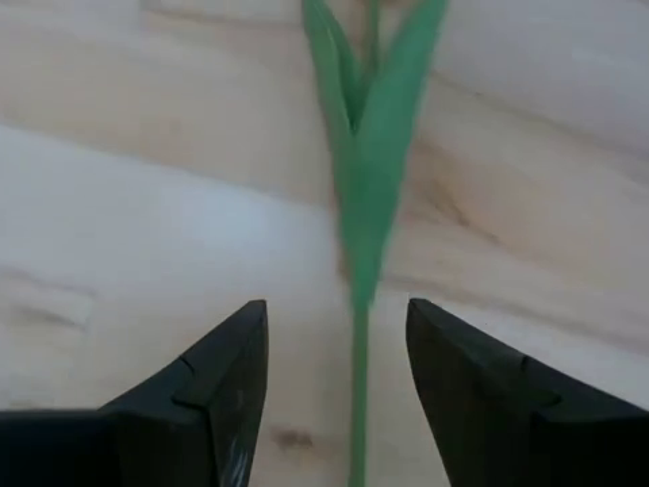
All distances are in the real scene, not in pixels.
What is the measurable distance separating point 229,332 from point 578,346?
13.3cm

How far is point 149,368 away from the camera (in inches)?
5.20

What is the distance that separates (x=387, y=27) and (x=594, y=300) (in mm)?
125

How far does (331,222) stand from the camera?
0.149 m

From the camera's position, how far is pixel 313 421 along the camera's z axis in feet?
0.455

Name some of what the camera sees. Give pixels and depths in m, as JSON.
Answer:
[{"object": "peach-cream tulip-like bud sprig", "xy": [361, 203], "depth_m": 0.149}]

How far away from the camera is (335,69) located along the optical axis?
15.3 cm

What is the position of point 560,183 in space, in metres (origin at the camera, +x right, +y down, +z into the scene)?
(0.087, -0.022, 0.166)

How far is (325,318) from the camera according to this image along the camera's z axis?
144 millimetres

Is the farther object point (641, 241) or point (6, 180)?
point (641, 241)

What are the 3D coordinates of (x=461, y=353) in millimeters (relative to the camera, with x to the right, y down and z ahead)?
(24, 19, 77)

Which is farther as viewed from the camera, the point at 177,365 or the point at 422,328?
the point at 422,328

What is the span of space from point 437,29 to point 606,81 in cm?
7.1

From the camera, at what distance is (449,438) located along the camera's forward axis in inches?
3.26

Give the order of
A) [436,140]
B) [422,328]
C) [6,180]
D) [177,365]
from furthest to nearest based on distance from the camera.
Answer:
[436,140] > [6,180] > [422,328] > [177,365]

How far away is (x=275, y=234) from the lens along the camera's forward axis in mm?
145

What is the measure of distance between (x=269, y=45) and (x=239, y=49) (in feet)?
0.035

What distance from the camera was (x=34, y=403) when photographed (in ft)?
0.409
